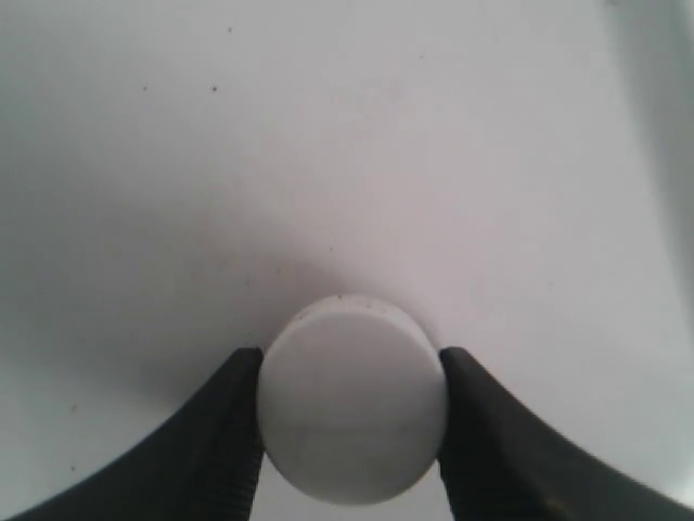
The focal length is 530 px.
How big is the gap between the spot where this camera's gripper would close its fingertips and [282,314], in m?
0.03

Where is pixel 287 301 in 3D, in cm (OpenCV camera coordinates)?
(-1.4, 1.5, 12.9)

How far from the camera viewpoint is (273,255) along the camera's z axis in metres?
0.13

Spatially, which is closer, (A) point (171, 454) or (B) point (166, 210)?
(A) point (171, 454)

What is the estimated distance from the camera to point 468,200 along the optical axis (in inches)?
5.11

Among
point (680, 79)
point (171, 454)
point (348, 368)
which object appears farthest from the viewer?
point (680, 79)

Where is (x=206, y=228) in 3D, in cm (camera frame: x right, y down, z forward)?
(-3.4, -0.3, 12.9)

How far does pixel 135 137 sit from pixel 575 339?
11.6 cm

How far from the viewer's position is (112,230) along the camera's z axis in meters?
0.13

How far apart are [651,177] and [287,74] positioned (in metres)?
0.09

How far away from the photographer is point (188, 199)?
0.423 feet

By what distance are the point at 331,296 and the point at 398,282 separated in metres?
0.02

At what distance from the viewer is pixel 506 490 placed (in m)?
0.07

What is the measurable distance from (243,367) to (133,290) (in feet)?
0.14

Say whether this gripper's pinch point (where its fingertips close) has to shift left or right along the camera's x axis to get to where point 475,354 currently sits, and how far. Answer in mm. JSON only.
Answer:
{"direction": "right", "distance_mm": 30}

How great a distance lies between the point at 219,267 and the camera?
129 millimetres

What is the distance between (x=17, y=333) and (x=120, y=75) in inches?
2.61

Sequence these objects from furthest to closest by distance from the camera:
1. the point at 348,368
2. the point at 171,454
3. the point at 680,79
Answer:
1. the point at 680,79
2. the point at 348,368
3. the point at 171,454

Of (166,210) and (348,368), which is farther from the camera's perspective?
(166,210)

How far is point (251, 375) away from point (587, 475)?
60mm

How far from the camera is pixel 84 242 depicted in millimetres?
129

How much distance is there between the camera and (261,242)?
0.424 ft

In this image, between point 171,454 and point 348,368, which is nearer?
point 171,454

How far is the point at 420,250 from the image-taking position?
0.13 meters

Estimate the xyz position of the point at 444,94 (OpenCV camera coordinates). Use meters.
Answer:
(0.024, -0.035, 0.130)

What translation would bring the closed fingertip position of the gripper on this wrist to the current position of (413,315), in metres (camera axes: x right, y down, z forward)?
(0.015, -0.015, 0.010)

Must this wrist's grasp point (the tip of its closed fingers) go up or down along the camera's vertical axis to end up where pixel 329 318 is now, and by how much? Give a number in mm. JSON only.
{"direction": "up", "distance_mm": 19}
